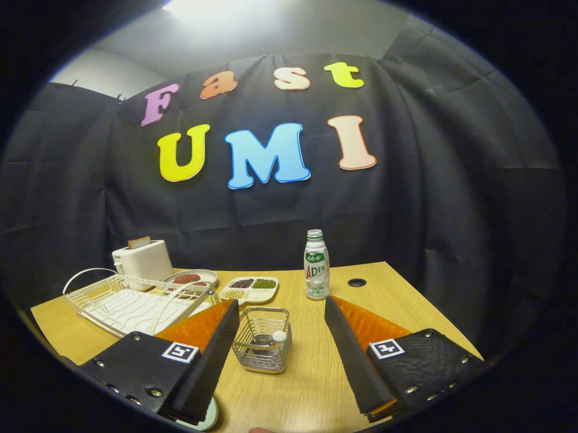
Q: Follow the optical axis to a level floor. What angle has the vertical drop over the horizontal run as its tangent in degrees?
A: 6
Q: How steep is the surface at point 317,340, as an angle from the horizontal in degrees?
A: 0
